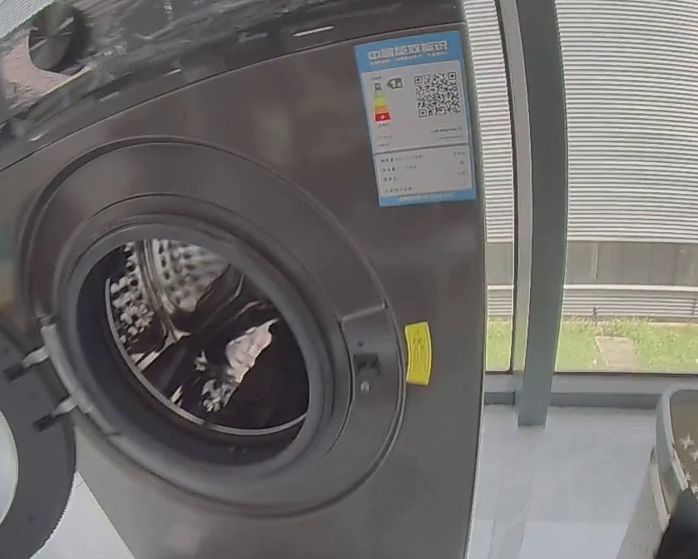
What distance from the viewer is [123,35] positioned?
29.2 cm

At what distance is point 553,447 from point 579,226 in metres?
0.467

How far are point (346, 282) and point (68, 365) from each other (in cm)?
37.2

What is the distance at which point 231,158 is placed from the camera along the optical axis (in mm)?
327

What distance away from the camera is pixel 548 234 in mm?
793

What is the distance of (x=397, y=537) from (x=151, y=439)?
1.088ft

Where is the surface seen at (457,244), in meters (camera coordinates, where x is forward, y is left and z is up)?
(0.317, -0.078, 0.027)

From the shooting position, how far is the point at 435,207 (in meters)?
0.311

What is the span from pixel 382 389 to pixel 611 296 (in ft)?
2.618

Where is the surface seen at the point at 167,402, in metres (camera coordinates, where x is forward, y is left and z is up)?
(0.547, 0.250, -0.164)

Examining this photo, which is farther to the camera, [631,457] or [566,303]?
[566,303]

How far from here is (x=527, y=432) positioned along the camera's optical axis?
91.9 centimetres

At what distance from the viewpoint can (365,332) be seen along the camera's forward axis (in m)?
0.366

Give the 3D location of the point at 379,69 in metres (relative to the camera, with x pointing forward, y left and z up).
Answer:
(0.283, -0.023, 0.138)

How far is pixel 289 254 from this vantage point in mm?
356

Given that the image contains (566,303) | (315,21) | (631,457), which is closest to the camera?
(315,21)

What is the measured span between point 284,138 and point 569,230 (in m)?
0.774

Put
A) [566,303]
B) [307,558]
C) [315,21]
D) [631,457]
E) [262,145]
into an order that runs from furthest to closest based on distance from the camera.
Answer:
[566,303] → [631,457] → [307,558] → [262,145] → [315,21]

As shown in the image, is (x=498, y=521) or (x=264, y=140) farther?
(x=498, y=521)

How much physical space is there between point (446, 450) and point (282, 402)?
0.253 metres

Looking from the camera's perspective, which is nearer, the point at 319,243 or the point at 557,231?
the point at 319,243

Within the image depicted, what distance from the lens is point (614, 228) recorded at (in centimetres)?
87.8

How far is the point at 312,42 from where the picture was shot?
0.930 feet
